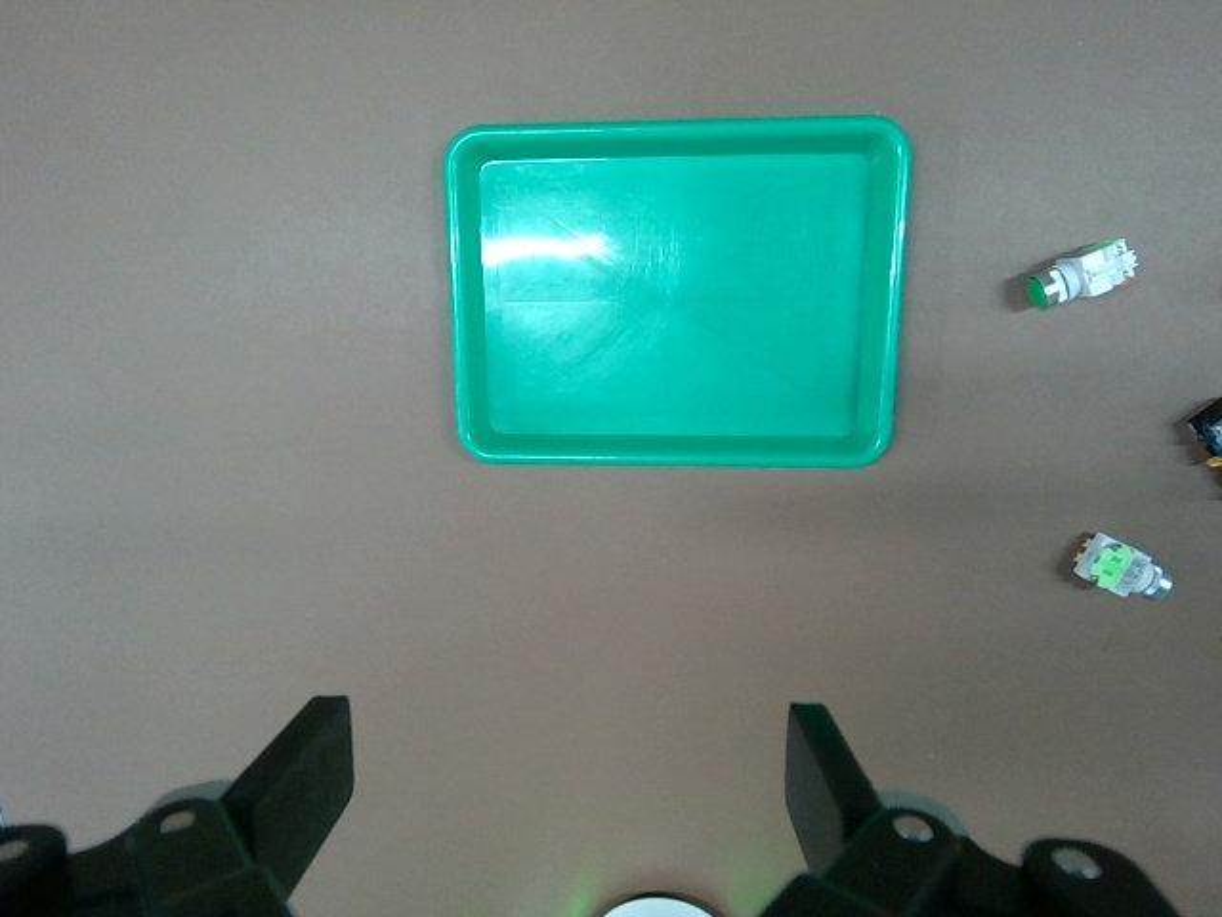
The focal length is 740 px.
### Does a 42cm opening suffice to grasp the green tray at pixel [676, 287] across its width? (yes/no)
Yes

